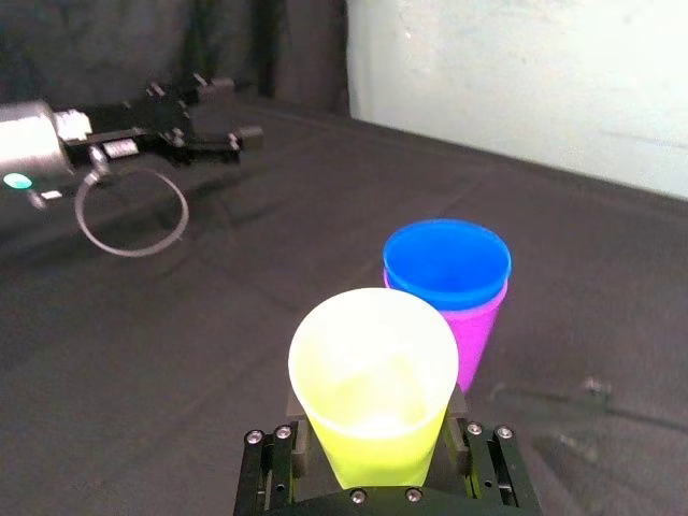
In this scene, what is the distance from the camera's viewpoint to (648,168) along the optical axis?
25.36 inches

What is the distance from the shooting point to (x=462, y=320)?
201 millimetres

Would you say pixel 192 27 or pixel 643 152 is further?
pixel 192 27

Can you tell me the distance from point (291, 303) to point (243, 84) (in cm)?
65.9

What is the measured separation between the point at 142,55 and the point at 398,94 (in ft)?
1.640

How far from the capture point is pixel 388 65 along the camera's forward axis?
89.4cm

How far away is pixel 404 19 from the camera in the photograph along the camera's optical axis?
32.08 inches

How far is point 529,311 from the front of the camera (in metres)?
0.308

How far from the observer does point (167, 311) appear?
13.35 inches

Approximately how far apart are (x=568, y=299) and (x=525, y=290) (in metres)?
0.031

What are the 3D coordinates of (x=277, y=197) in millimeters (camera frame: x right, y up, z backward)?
(-79, 76, -476)

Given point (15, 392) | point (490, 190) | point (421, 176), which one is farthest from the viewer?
point (421, 176)

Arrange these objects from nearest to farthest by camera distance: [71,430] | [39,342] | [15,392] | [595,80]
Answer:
[71,430], [15,392], [39,342], [595,80]

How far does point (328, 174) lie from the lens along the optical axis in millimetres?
511

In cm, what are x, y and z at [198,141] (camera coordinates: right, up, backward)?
(-12.0, 9.9, -33.6)

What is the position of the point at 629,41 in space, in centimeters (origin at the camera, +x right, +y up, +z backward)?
(39.3, 31.3, -58.6)

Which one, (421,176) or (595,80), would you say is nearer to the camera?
(421,176)

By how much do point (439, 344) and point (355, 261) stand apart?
215 mm

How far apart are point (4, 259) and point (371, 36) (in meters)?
0.777

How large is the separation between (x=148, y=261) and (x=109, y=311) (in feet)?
0.218

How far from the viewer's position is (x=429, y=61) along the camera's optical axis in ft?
2.694

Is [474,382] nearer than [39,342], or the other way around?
[474,382]

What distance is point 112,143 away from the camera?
325mm
